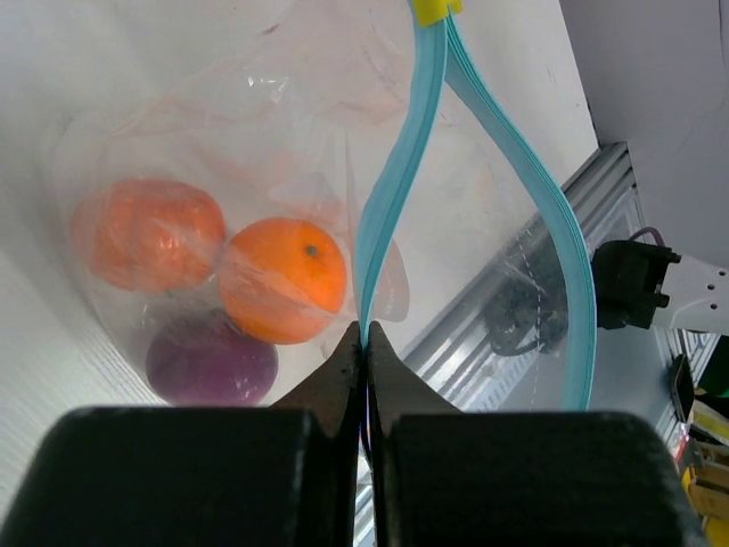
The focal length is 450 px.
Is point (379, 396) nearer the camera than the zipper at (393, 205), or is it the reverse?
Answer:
It's point (379, 396).
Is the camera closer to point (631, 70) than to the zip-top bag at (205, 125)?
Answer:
No.
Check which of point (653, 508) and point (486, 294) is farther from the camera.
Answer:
It's point (486, 294).
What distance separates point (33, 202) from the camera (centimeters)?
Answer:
Depth: 26.0 centimeters.
